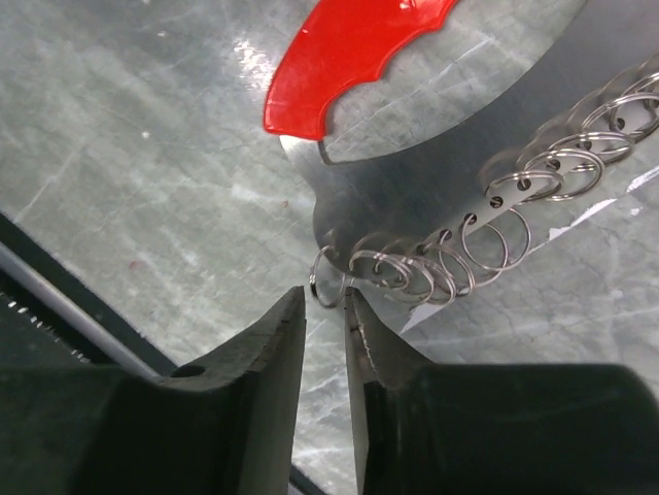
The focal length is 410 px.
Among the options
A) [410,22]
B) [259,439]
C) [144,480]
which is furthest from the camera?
[410,22]

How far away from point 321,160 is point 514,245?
0.246ft

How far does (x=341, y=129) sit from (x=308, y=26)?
0.033 m

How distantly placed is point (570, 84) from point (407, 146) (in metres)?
0.051

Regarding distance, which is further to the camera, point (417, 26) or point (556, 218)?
point (556, 218)

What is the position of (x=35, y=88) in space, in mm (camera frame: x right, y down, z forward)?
(-112, -59, 149)

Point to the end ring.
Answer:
(328, 282)

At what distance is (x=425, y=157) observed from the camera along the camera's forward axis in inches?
5.36

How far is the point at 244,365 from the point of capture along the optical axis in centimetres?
7.9

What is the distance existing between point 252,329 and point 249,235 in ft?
0.213

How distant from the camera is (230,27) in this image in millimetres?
129

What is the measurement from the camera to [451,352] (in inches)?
6.60

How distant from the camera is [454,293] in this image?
0.154 meters

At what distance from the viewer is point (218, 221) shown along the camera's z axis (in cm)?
16.0

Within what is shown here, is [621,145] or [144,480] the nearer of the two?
[144,480]

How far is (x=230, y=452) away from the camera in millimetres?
61

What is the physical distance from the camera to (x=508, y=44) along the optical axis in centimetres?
11.8

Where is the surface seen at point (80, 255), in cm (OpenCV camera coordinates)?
(-11.5, 0.4, 18.0)
